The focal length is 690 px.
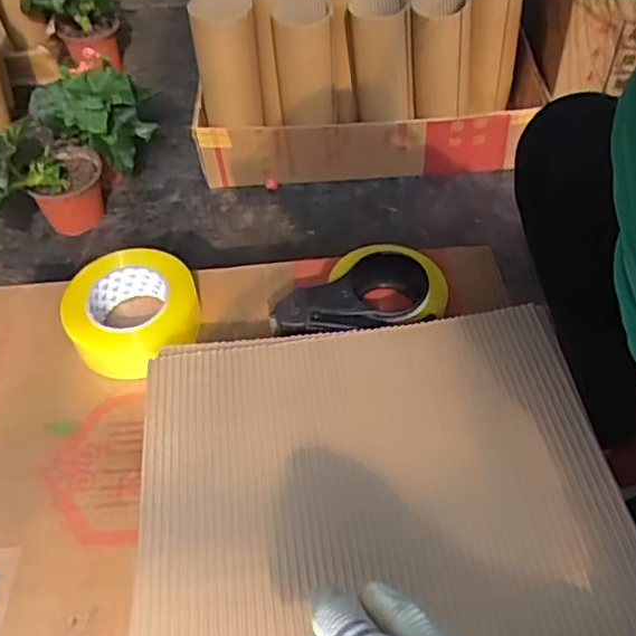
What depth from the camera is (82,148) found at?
3.970ft

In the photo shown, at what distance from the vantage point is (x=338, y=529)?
20.16 inches

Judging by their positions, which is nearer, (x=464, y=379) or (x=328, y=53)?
(x=464, y=379)

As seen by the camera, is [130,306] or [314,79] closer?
[130,306]

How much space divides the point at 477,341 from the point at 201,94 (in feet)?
2.760

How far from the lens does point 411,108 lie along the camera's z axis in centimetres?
112.5

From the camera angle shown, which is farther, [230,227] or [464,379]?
[230,227]

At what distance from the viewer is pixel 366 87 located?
1153 mm

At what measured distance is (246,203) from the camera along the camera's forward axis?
4.116 feet

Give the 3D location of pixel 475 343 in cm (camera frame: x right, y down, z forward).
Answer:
(13.8, 2.2, 59.7)

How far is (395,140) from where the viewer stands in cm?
117.6

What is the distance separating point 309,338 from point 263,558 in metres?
0.198

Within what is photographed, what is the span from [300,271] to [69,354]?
0.841 ft

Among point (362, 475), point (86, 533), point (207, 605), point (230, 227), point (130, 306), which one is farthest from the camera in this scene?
point (230, 227)

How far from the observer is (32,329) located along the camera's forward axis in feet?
2.400

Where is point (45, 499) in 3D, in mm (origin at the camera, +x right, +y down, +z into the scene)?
(-239, 158, 621)

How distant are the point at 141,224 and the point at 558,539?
932 mm

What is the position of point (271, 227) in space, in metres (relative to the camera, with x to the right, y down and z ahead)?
(-0.082, -0.159, 1.199)

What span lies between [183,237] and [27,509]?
0.652 metres

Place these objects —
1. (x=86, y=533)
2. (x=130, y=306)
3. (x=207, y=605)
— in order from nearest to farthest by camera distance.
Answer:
1. (x=207, y=605)
2. (x=86, y=533)
3. (x=130, y=306)

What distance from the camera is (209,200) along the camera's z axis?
1.262m

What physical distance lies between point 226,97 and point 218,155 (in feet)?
0.380

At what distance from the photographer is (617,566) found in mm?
494
